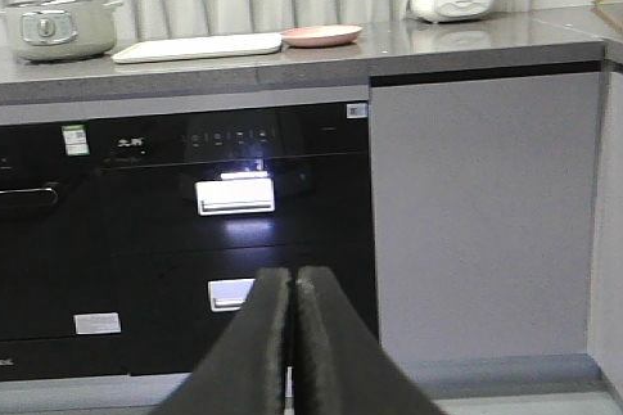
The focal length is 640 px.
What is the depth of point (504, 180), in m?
1.344
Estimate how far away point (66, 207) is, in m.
1.379
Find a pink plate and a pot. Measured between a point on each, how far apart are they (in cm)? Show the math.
Pink plate: at (328, 35), depth ≈ 140.9 cm
Pot: at (54, 28), depth ≈ 144.1 cm
Difference across the image ≈ 61.4 cm
Depth difference = 144.1 - 140.9 = 3.2 cm
Distance = √(difference across the image² + depth difference²) = √(61.4² + 3.2²) = 61.5 cm
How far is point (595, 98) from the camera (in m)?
1.283
